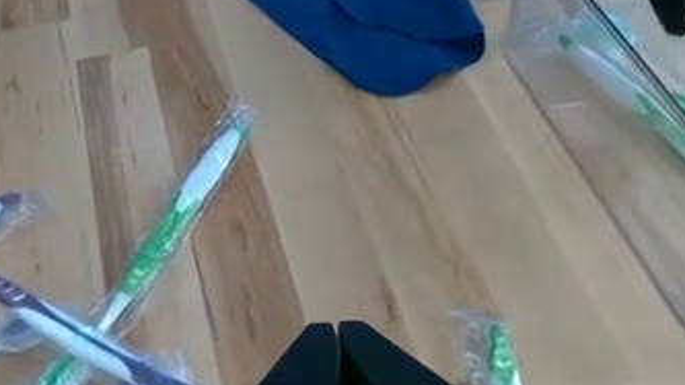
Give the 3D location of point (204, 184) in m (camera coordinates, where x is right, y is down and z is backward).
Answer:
(-0.071, -0.004, -0.337)

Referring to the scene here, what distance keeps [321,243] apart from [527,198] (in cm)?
11.0

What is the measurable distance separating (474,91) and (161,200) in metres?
0.189

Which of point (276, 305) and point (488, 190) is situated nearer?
point (276, 305)

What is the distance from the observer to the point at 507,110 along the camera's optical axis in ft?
1.275

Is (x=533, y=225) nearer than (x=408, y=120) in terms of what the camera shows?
Yes

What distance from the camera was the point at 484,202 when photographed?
0.348 metres

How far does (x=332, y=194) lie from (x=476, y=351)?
0.346ft

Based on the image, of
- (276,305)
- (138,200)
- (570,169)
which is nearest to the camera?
(276,305)

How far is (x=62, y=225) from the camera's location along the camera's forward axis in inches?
12.63

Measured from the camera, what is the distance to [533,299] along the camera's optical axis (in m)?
0.316

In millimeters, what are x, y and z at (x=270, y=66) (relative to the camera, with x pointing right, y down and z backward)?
(-44, -74, -398)

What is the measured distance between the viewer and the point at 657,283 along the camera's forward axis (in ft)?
1.071

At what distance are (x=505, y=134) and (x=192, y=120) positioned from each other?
0.173 meters

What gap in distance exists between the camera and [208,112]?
37.3 centimetres

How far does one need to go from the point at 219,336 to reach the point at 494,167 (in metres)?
0.171

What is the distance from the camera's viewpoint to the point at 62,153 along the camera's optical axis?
0.348 m

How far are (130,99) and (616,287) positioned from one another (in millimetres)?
273

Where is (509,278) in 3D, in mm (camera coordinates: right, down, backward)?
(78, 41, -322)

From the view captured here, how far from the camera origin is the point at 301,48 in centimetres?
40.9

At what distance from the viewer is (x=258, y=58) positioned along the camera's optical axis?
402 millimetres

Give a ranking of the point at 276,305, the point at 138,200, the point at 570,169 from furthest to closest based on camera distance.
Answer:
the point at 570,169, the point at 138,200, the point at 276,305

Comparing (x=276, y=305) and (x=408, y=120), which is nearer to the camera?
(x=276, y=305)
